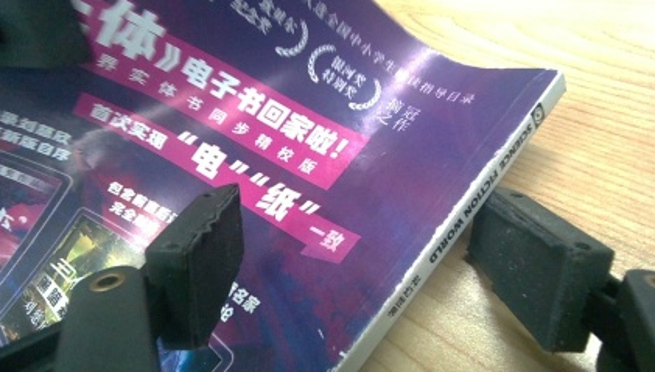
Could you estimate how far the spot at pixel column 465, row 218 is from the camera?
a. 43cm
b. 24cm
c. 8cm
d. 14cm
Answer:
c.
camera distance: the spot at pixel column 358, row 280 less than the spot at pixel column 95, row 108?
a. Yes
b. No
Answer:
a.
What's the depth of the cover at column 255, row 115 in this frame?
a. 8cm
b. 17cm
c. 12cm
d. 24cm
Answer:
c.
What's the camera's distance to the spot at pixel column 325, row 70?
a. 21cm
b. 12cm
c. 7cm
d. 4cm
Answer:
b.
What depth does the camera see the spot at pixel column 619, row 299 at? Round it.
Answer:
6cm
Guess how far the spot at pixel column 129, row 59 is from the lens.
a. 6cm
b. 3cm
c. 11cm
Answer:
c.
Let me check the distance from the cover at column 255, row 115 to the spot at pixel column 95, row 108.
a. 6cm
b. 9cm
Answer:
a.
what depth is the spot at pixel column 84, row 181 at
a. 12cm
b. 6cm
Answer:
a.
